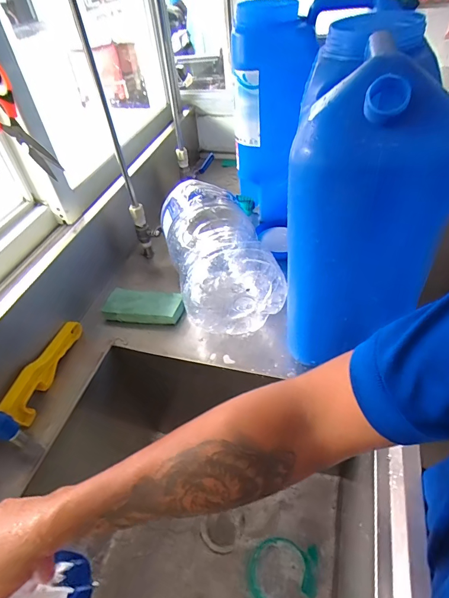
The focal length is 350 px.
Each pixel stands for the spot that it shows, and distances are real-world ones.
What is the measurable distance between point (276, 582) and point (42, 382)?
0.581 meters

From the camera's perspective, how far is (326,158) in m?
0.333

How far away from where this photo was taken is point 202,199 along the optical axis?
66.1 cm

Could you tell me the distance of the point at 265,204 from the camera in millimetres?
846

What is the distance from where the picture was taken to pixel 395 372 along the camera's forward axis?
0.228 meters

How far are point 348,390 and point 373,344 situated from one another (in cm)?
3.7

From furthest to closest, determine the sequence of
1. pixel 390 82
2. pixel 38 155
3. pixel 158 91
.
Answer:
pixel 158 91 > pixel 38 155 > pixel 390 82

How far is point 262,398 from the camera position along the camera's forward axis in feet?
0.927

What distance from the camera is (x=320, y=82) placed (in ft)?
1.455

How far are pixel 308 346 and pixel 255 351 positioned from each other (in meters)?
0.121

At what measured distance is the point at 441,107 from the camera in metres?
0.303

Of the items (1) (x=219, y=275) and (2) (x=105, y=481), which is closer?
(2) (x=105, y=481)

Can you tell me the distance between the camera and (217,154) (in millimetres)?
1147

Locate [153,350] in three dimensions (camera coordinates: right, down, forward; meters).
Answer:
(-0.129, 0.093, 0.645)

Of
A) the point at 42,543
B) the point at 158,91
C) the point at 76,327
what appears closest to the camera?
the point at 42,543

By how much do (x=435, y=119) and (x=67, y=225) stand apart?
644 millimetres

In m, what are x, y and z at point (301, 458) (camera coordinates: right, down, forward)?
(0.061, 0.126, 0.281)

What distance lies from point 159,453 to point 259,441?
0.083 m

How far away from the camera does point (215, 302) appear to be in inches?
21.82

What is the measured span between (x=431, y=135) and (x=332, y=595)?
0.787m

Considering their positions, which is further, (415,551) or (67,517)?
(415,551)

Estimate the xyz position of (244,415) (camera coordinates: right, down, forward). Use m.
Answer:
(0.016, 0.092, 0.280)

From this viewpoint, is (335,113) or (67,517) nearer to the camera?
(67,517)
